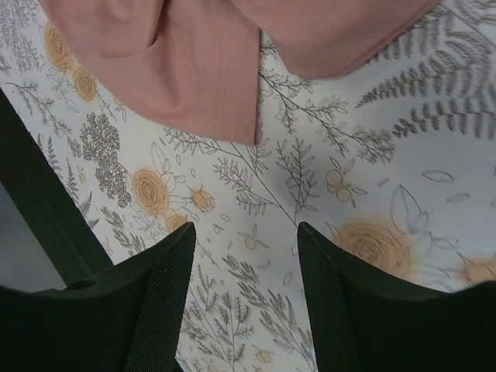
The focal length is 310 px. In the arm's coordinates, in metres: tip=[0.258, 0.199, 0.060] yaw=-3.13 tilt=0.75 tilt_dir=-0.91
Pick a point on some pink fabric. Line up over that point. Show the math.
Pink fabric: at (178, 60)
Where the gripper would land: (284, 200)
Error right in the picture ≈ -0.076 m
Error up in the picture ≈ 0.085 m
Picture right, in the arm's axes = (cos(yaw), sin(yaw)) = (cos(-3.13), sin(-3.13)) = (-1.000, -0.012)
Picture up, in the arm's axes = (-sin(yaw), cos(yaw)) = (0.012, -1.000)
Move = error right · picture right + error up · picture up = -0.076 · (-1.000, -0.012) + 0.085 · (0.012, -1.000) = (0.077, -0.084) m
Target = tip + move = (0.258, 0.199) + (0.077, -0.084) = (0.335, 0.115) m
Distance to move = √(0.077² + (-0.084)²) = 0.114 m
Lined up already (within 0.02 m)? 0.114 ≥ 0.02, so no
